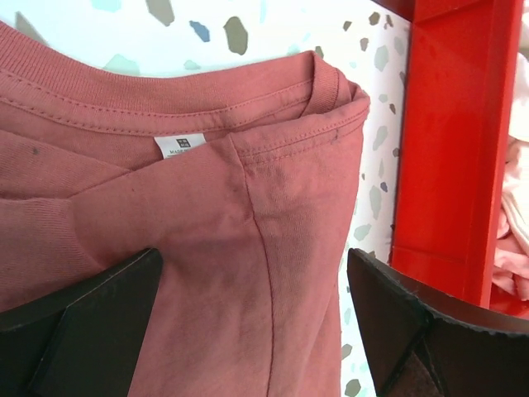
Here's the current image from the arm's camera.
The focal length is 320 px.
Looking at this photo, which direction (right or left) should the gripper shift to avoid the small white label? right
For reaching the small white label, does the red cloth @ column 246, row 212 go up or down in the picture? up
